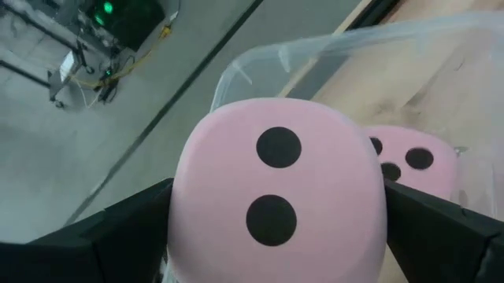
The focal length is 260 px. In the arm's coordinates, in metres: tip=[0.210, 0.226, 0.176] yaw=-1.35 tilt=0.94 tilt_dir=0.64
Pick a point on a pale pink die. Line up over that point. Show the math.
Pale pink die: at (277, 220)
Where the gripper would land: (277, 188)
Error right in the image ≈ 0.007 m
Error up in the image ≈ -0.017 m
Image right, in the arm's axes = (cos(yaw), sin(yaw)) = (cos(-1.35), sin(-1.35)) = (0.219, -0.976)
Image up, in the arm's axes = (-sin(yaw), cos(yaw)) = (0.976, 0.219)
Move = error right × image right + error up × image up = 0.007 × (0.219, -0.976) + (-0.017) × (0.976, 0.219) = (-0.015, -0.011) m
Target = tip + move = (0.210, 0.226) + (-0.015, -0.011) = (0.195, 0.215) m
Length of the move = √((-0.015)² + (-0.011)²) = 0.019 m
Lined up to begin with (within 0.02 m)? 0.019 < 0.02, so yes
